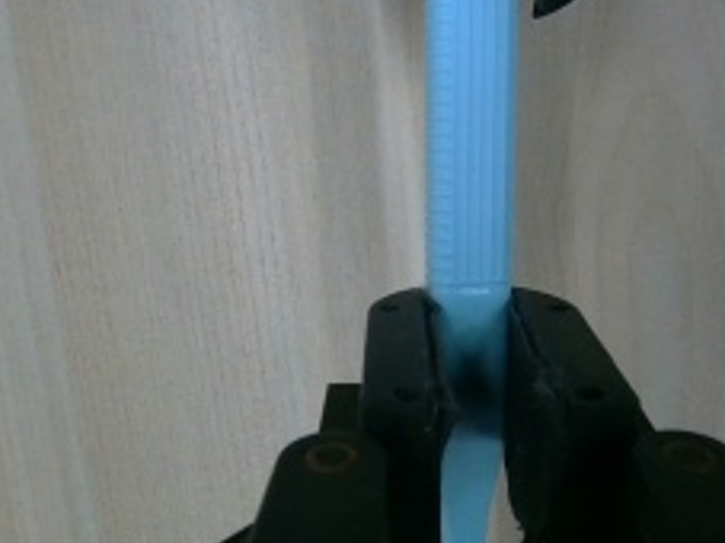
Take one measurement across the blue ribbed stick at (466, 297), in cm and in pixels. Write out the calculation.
Physical size ≈ 1.0 cm
Opposite edges: (429, 297), (509, 297)
Apparent size = 509 − 429 = 80 px
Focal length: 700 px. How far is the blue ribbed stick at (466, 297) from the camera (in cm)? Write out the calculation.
Depth = focal length × physical size / apparent size = 700 × 1.0 / 80 = 8.8 cm
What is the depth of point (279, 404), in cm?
15.5
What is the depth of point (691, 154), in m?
0.14
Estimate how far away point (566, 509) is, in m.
0.07
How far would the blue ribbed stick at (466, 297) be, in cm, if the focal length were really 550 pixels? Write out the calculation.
Depth = focal length × physical size / apparent size = 550 × 1.0 / 80 = 6.9 cm
